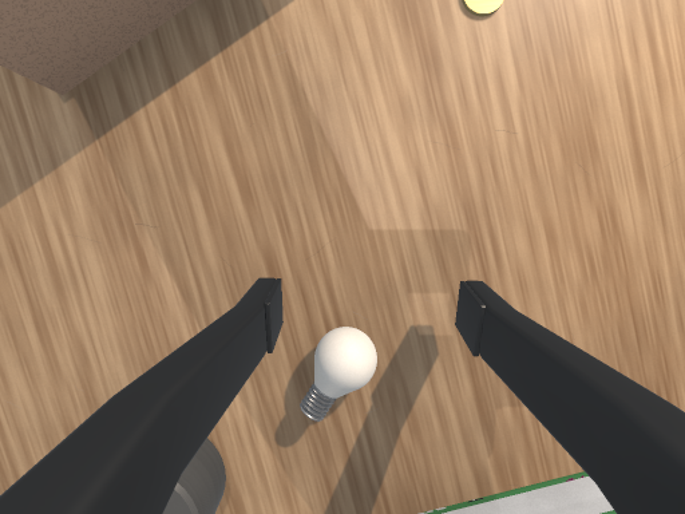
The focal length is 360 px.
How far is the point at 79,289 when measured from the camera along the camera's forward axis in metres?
0.161

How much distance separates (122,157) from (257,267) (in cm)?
7.5

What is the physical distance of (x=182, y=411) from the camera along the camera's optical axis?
0.259ft

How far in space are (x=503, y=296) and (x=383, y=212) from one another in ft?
0.218

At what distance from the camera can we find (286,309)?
0.162 m

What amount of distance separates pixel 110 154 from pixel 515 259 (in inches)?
7.24

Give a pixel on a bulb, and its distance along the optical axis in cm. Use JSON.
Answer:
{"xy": [339, 370], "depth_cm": 13.8}

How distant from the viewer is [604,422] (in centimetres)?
7.7

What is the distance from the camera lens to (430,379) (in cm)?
16.5

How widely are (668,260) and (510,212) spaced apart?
0.075 metres

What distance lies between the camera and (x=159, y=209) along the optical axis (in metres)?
0.158

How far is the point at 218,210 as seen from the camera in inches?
6.25

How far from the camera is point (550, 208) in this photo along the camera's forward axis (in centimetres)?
16.0

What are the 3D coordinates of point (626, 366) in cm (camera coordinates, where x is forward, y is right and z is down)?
(16.6, 13.1, 5.0)

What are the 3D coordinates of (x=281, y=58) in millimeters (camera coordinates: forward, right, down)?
(154, -26, -85)
